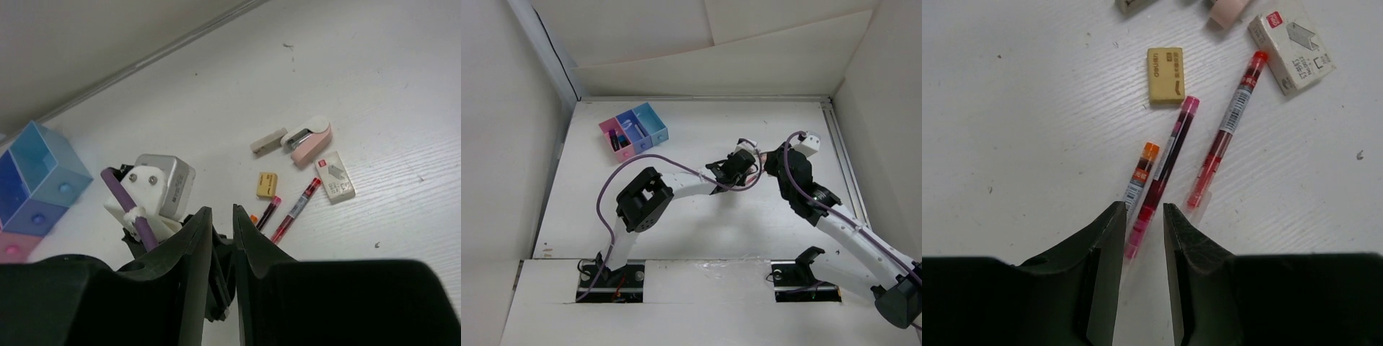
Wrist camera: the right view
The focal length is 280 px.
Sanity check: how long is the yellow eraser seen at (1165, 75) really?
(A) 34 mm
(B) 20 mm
A
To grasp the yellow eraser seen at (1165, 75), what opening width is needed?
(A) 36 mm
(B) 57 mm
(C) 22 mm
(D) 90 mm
C
